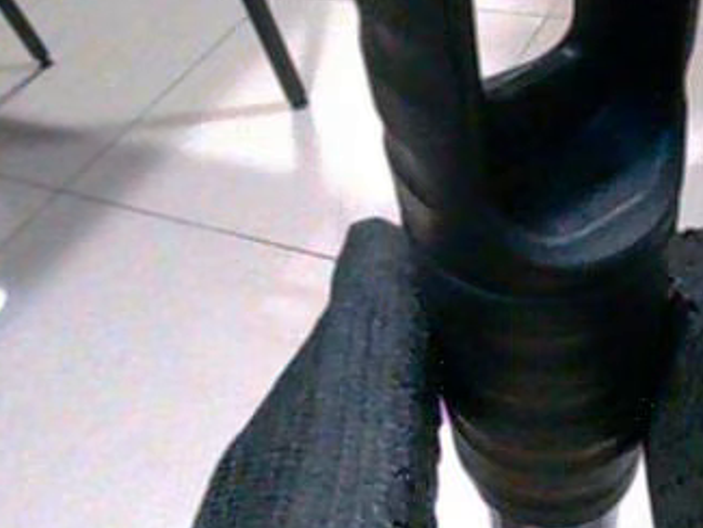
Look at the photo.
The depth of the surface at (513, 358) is 7.5 centimetres.
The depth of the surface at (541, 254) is 6.7 centimetres.
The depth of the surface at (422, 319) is 7.9 centimetres.
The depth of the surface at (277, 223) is 109.4 centimetres.
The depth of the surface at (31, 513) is 91.2 centimetres.
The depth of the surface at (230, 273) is 105.9 centimetres.
